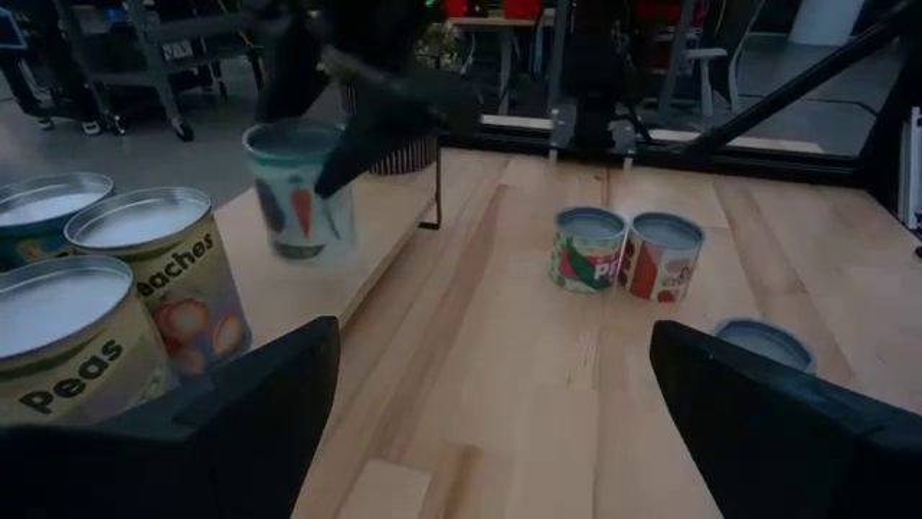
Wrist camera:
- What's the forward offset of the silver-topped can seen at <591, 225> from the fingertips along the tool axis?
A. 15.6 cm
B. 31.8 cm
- B
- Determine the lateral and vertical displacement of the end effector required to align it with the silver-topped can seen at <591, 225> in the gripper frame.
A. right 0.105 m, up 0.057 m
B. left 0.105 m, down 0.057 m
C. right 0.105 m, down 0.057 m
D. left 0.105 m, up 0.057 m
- C
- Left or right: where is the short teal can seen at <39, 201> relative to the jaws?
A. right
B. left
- B
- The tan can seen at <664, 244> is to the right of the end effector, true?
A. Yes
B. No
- A
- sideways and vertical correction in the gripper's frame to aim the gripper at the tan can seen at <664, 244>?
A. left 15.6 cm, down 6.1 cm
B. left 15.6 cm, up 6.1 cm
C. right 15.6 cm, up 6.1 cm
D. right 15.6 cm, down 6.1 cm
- D
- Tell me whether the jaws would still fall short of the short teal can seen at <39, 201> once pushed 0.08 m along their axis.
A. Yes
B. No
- A
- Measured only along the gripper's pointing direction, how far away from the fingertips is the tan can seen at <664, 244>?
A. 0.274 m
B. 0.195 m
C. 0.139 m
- A
